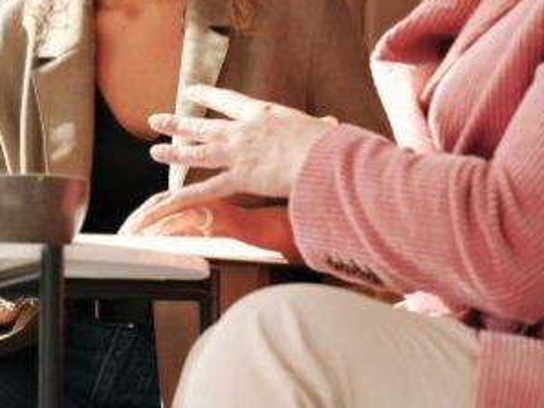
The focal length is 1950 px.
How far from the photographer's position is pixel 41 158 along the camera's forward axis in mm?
2231

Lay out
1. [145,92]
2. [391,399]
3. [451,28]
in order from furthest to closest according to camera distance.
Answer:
[145,92], [451,28], [391,399]

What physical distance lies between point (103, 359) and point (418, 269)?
0.67 m

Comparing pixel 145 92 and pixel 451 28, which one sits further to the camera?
pixel 145 92

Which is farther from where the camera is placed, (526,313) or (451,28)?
(451,28)

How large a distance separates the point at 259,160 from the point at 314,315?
191 millimetres

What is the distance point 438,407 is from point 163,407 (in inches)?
24.6

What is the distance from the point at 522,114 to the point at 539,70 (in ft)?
0.13

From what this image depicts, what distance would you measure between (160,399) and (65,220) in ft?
1.93

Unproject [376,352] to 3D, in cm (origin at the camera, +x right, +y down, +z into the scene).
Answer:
(8, 11, 143)

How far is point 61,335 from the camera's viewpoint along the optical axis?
59.4 inches

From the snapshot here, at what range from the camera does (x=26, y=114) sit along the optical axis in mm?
2226

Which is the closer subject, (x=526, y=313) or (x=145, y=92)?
(x=526, y=313)

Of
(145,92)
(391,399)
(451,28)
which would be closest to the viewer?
(391,399)

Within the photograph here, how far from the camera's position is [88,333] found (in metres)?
2.09

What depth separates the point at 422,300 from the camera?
5.56ft

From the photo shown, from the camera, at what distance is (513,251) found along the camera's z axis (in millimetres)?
1445

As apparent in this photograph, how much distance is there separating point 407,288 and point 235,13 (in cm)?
74

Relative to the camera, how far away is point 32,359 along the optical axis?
213cm

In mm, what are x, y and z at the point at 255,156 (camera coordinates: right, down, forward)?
(-13, -39, 1575)

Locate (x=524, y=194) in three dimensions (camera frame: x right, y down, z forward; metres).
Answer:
(0.19, -0.01, 1.44)

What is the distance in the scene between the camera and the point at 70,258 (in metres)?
1.54

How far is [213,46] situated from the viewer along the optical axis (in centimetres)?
221
